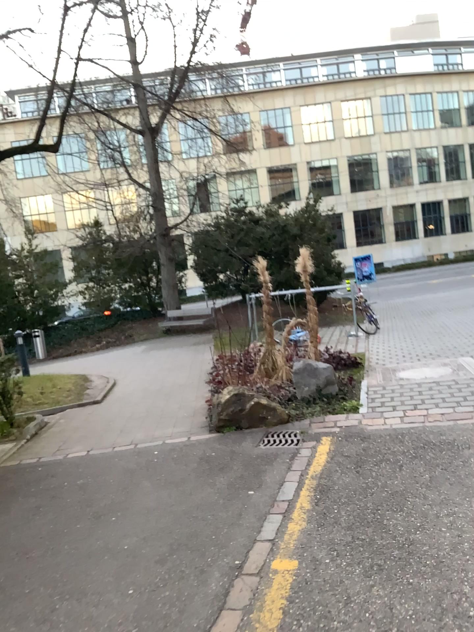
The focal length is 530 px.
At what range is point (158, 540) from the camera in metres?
3.16

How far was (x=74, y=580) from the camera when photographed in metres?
2.83

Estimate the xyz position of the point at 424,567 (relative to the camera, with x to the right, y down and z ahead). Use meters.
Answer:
(0.90, 1.24, 2.53)

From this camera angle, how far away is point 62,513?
372 centimetres

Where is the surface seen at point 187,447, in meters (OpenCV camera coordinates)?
(-0.45, 1.29, 4.95)

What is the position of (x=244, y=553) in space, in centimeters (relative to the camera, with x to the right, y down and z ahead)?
(5, 135, 292)

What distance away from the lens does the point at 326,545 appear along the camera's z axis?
2855 mm

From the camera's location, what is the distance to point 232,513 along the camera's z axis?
11.2ft

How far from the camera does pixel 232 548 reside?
298cm

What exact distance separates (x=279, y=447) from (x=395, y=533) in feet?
6.01

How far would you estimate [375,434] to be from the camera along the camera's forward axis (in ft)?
15.0

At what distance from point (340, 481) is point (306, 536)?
0.78 meters

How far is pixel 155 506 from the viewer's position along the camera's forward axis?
366cm

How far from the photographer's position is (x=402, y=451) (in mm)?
4070
